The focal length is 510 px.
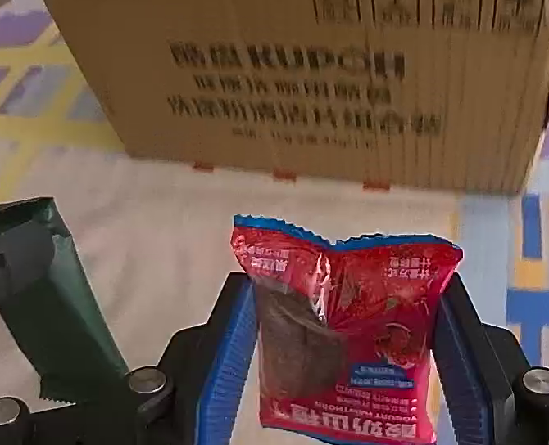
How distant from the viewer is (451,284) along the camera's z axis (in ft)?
0.348

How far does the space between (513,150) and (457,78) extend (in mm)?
50

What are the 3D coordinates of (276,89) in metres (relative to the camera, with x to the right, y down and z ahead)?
(0.000, -0.058, 0.215)

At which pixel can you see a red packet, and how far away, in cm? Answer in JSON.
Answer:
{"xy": [350, 335], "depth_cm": 11.7}

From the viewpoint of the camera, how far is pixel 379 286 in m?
0.111

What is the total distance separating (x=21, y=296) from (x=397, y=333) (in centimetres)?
12.4

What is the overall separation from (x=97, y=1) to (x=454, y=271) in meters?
0.183

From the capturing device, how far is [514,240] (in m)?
0.225

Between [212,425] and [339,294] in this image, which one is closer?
[212,425]

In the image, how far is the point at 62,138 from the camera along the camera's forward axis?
338 mm

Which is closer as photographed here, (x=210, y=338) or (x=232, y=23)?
(x=210, y=338)

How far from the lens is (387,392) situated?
119 millimetres

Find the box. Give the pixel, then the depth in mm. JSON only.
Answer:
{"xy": [311, 29], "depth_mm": 179}

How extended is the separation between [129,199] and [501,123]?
0.209 metres

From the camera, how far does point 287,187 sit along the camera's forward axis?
27.3 cm

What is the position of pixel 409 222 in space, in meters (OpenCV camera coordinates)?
(0.066, 0.000, 0.244)

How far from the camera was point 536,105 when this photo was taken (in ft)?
0.585

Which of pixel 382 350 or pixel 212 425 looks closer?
pixel 212 425

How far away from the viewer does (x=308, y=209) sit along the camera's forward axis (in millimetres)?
262
